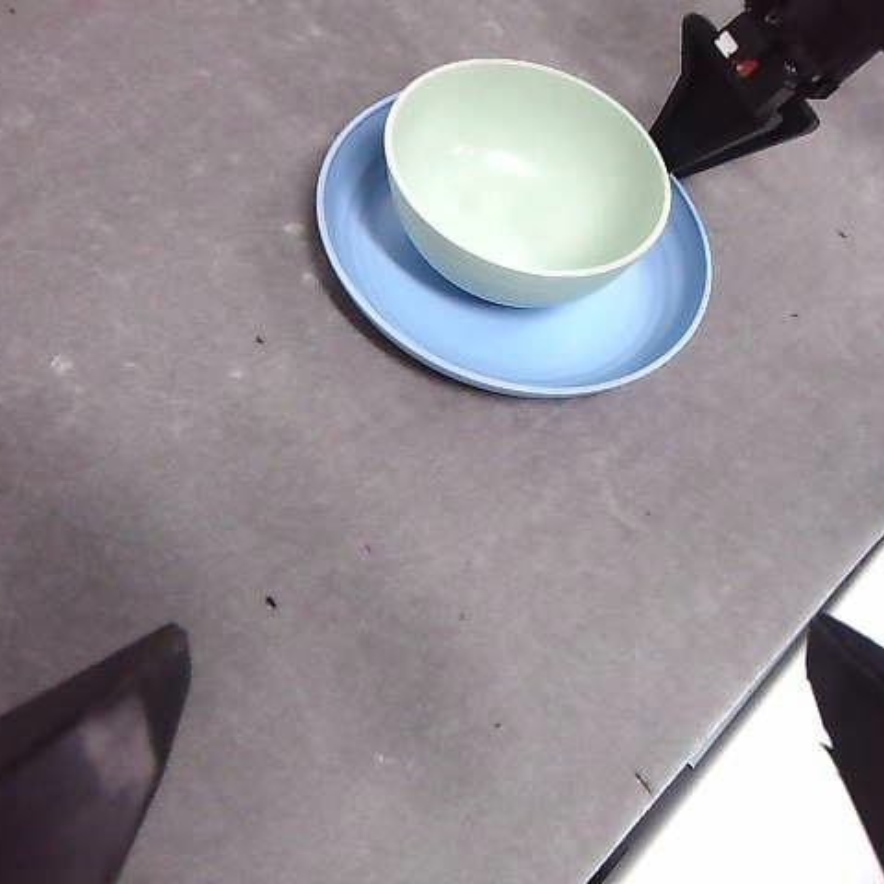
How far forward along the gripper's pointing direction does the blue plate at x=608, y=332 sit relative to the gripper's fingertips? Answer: Measured along the approach axis, the fingertips are short of the blue plate by 0.308 meters.
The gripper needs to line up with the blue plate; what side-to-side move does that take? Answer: The TCP must translate sideways to align with the blue plate, by 0.053 meters right.
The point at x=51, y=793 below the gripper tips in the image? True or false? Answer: True.
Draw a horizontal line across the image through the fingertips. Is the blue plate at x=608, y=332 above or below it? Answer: In the image, the blue plate at x=608, y=332 is above the fingertips.
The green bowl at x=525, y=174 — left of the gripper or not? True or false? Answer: false
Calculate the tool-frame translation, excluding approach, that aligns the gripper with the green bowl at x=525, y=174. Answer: The sideways and vertical offset from the gripper's axis to the green bowl at x=525, y=174 is 0.012 meters right and 0.049 meters up.
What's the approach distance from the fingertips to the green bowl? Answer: The approach depth from the fingertips to the green bowl is about 0.370 meters.
